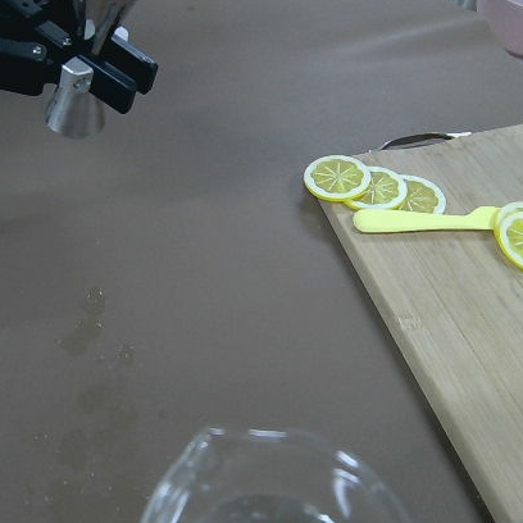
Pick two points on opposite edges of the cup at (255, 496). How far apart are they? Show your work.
Real span ≈ 15.1 cm
Edge pixels: (151, 496), (394, 496)
Apparent span = 394 - 151 = 243 px
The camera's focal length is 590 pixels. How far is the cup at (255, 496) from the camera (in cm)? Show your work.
Depth = focal length · real span / apparent span = 590 · 15.1 / 243 = 36.7 cm
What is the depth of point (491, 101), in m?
0.637
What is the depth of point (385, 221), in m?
0.487
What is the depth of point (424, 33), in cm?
72.8
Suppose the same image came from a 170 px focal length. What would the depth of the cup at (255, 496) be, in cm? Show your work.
Depth = focal length · real span / apparent span = 170 · 15.1 / 243 = 10.6 cm
